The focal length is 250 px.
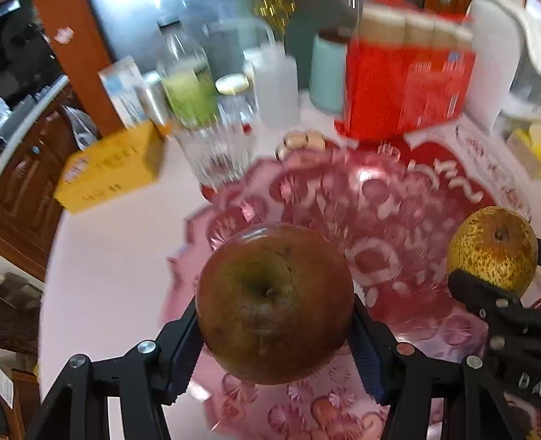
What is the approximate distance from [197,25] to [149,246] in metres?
0.365

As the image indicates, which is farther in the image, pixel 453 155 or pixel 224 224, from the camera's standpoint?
pixel 453 155

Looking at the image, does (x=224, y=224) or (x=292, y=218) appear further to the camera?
(x=292, y=218)

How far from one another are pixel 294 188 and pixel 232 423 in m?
0.233

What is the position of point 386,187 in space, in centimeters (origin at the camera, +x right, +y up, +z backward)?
(14.4, 4.1, -29.0)

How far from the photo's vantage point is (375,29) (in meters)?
0.206

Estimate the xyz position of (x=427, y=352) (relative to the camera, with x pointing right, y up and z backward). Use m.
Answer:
(0.152, -0.126, -0.184)

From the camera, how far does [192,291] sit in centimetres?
18.7

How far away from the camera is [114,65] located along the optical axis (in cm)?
31.1

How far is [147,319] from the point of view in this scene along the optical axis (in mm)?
230

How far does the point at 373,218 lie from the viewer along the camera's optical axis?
0.265 meters

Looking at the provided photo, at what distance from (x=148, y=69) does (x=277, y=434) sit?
0.538 m

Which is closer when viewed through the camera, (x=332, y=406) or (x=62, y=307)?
(x=332, y=406)

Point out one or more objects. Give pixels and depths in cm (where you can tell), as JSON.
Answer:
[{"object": "pink glass bowl", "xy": [356, 201]}, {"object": "apple", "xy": [274, 303], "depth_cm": 7.4}]

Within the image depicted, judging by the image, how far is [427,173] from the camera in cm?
30.2

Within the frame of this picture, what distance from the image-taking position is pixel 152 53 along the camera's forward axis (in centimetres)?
33.4

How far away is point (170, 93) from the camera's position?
30.6 cm

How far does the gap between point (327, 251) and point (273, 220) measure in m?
0.157
